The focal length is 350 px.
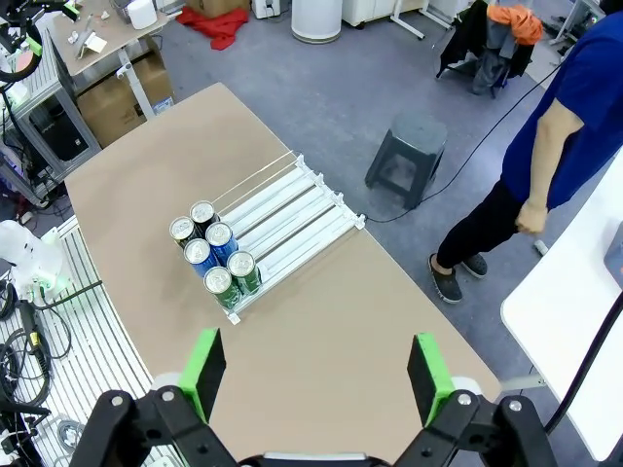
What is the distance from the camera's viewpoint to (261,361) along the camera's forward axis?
2.293ft

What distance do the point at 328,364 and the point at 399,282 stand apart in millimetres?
243

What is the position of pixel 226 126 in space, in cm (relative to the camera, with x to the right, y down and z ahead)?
(-24.3, -33.6, 95.6)

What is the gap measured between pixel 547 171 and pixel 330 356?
717 millimetres

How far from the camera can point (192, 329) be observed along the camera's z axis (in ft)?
2.37

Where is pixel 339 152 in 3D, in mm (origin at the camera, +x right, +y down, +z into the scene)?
(169, -536, 2014)

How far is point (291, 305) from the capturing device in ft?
2.46

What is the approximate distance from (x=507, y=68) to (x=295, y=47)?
1.60 m

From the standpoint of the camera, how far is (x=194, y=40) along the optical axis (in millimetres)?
2491

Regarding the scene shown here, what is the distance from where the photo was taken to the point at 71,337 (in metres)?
0.82

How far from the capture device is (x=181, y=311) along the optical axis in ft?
2.42

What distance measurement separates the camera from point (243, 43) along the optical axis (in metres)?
2.44

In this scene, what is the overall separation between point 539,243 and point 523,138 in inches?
48.25

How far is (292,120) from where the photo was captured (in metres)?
2.10

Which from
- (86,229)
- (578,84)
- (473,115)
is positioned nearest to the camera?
(578,84)

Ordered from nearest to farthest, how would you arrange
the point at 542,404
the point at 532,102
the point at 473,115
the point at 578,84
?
1. the point at 578,84
2. the point at 542,404
3. the point at 473,115
4. the point at 532,102

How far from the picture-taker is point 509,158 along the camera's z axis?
3.051 ft

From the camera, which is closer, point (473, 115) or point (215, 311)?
point (215, 311)

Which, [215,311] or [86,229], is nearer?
[215,311]

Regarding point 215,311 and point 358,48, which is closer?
point 215,311

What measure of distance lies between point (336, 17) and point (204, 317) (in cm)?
240.2

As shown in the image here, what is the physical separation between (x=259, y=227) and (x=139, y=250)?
307 millimetres

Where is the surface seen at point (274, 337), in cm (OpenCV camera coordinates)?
(-7.7, 19.8, 72.0)
